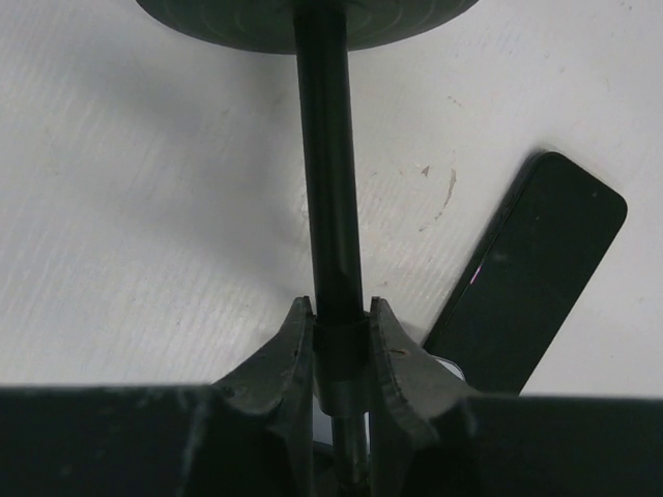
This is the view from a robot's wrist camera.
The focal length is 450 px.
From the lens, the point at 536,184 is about 233 mm away.
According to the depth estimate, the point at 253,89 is 194 mm from the camera.
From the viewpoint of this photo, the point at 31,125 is 177 mm away.
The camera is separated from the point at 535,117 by 231 mm.
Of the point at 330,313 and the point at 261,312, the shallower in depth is the point at 330,313.
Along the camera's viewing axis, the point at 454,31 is 210 mm out.
